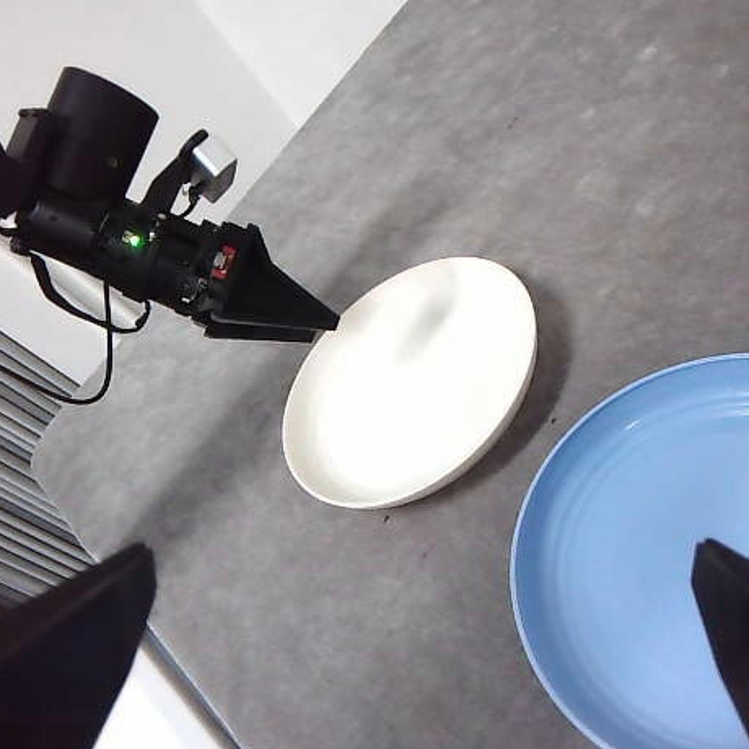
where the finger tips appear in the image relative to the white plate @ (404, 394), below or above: below
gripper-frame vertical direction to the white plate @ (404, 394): down
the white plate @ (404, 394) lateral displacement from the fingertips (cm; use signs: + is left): 1.3
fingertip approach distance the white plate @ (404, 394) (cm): 37.4
